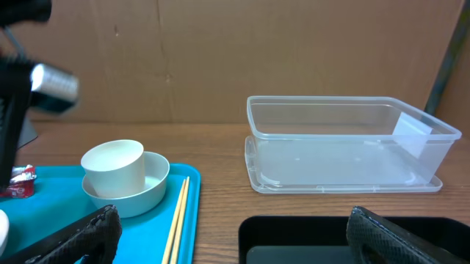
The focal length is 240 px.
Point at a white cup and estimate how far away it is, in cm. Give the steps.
Pixel: (113, 160)
Edge pixels: (111, 141), (115, 197)
Apparent size = √((115 − 111)² + (197 − 141)²) = 56 px
Physical size ≈ 8.1 cm
Depth = focal length × physical size ÷ apparent size = 240 × 8.1 ÷ 56 = 34.7 cm
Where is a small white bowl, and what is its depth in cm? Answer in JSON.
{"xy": [134, 204], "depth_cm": 32.2}
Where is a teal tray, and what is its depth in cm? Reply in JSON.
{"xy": [41, 213], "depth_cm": 33.9}
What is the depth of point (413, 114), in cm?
44.0
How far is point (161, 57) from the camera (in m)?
0.57
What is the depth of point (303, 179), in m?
0.39
